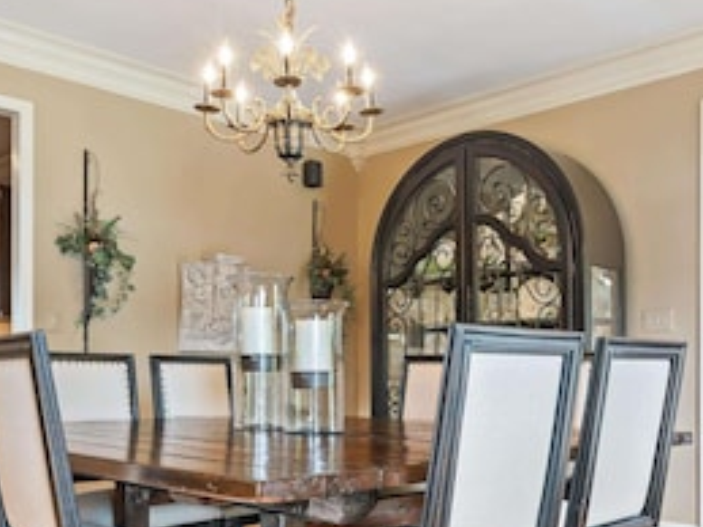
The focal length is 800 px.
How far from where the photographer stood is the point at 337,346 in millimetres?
2354

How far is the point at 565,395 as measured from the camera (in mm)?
1616

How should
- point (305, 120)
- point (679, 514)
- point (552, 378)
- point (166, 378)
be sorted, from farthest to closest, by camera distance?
point (679, 514) → point (166, 378) → point (305, 120) → point (552, 378)

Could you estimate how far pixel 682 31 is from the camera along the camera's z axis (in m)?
4.22

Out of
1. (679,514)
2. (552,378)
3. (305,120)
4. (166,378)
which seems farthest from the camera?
(679,514)

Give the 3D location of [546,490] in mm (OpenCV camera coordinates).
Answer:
(415, 485, 1649)

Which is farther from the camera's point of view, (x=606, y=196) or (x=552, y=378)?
(x=606, y=196)

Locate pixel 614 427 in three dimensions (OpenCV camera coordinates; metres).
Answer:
(0.65, 0.41, 1.92)

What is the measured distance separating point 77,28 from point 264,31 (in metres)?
0.94

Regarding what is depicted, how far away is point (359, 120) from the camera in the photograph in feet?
18.3

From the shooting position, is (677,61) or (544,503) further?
(677,61)

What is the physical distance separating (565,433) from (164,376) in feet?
6.74

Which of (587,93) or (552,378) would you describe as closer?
(552,378)

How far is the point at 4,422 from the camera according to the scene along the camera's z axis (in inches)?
67.4

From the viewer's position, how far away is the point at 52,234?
4.35 meters

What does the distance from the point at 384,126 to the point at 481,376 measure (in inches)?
177

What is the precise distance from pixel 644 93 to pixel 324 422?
9.99 ft

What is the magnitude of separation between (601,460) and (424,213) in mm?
3146

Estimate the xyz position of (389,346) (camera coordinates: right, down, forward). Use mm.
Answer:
(241, 543, 5038)

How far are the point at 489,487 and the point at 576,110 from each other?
3710 millimetres

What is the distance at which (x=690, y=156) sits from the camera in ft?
14.1

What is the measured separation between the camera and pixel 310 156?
18.9 feet

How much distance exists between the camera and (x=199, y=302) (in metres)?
4.97
